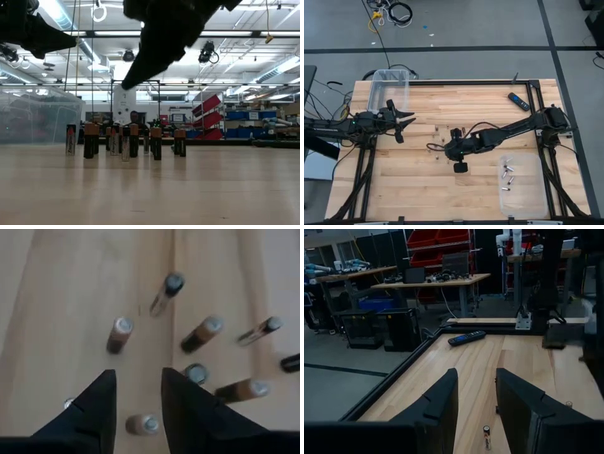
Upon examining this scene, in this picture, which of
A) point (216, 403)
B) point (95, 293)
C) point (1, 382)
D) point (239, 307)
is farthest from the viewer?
point (239, 307)

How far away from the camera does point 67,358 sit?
0.681ft

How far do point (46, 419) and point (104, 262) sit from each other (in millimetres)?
147

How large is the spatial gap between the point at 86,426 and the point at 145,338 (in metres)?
0.172

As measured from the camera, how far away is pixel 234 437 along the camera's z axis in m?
0.060

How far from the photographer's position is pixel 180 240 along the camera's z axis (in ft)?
0.907

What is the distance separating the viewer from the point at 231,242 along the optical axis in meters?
0.291

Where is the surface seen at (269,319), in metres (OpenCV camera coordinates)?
(0.088, -0.016, 0.215)

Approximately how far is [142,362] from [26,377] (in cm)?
9.2

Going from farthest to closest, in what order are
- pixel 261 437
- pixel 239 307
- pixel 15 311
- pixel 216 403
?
pixel 239 307, pixel 15 311, pixel 216 403, pixel 261 437

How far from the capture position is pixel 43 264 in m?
0.229

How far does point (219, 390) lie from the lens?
22.5cm

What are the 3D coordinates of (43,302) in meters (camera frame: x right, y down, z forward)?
(-0.091, -0.033, 0.217)

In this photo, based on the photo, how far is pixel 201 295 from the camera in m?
0.260

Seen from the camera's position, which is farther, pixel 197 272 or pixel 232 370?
pixel 197 272

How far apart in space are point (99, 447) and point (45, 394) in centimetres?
14.9

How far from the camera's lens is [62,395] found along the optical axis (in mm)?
197

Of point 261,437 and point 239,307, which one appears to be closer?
point 261,437

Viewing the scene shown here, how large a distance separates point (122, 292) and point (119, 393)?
3.53 inches

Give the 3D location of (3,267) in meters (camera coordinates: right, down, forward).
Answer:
(-0.129, -0.066, 0.218)

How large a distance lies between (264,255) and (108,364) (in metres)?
0.201

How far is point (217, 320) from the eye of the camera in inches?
7.71
